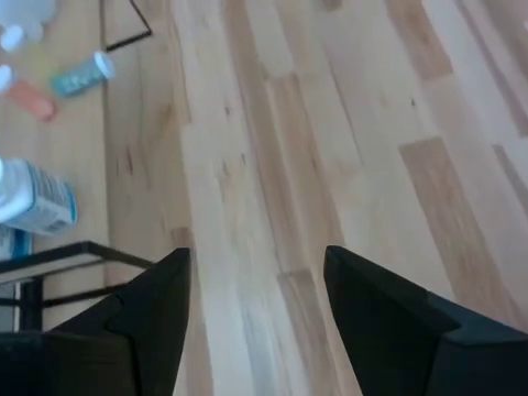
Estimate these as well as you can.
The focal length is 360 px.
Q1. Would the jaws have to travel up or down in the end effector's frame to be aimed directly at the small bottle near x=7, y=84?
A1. Go up.

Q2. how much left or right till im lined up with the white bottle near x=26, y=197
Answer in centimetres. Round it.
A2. Estimate: 16 cm to the left.

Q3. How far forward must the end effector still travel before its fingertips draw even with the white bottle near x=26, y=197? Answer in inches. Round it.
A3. Approx. 6 in.

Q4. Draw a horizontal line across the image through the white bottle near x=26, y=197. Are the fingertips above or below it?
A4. In the image, the fingertips are below the white bottle near x=26, y=197.

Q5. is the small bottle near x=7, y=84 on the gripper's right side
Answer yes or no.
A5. No.

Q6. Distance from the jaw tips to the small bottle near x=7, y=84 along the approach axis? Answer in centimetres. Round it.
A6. Looks like 24 cm.

